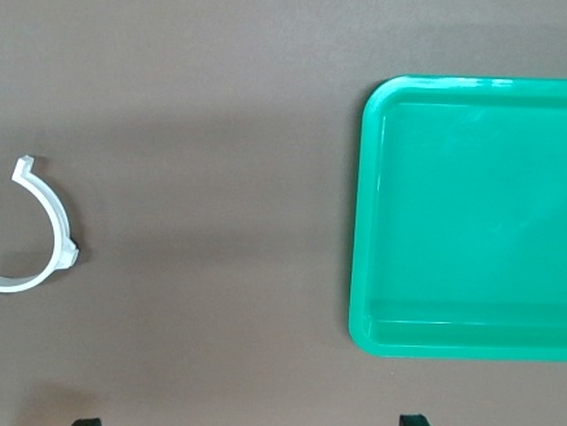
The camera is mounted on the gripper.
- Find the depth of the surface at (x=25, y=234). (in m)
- ~0.492 m.
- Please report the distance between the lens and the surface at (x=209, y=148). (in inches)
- ~18.4 in.
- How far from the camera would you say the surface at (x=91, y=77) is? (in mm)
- ~453 mm.
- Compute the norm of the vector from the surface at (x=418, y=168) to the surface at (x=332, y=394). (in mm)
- ~258 mm.
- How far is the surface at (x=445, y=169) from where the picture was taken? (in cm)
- ~47.0 cm.
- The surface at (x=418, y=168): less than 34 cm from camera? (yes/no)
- No.
